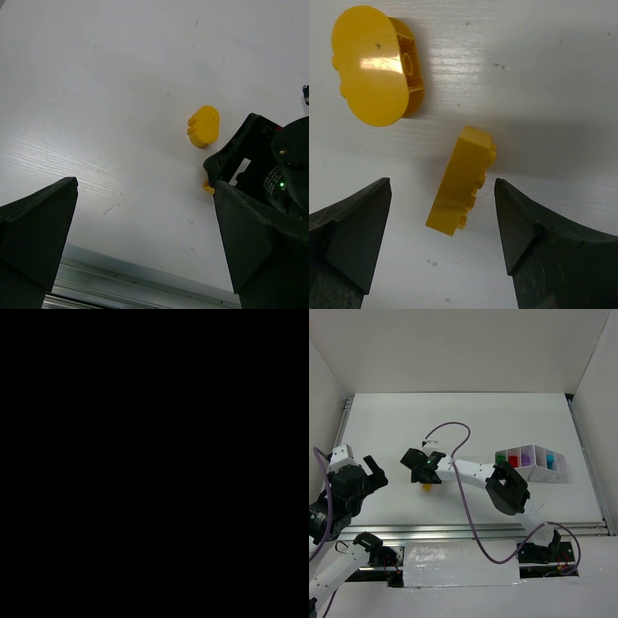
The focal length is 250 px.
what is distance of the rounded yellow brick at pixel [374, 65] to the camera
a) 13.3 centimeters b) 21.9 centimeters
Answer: a
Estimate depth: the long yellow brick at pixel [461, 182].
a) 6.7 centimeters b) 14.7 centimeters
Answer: b
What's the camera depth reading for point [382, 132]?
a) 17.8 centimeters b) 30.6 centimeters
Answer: a
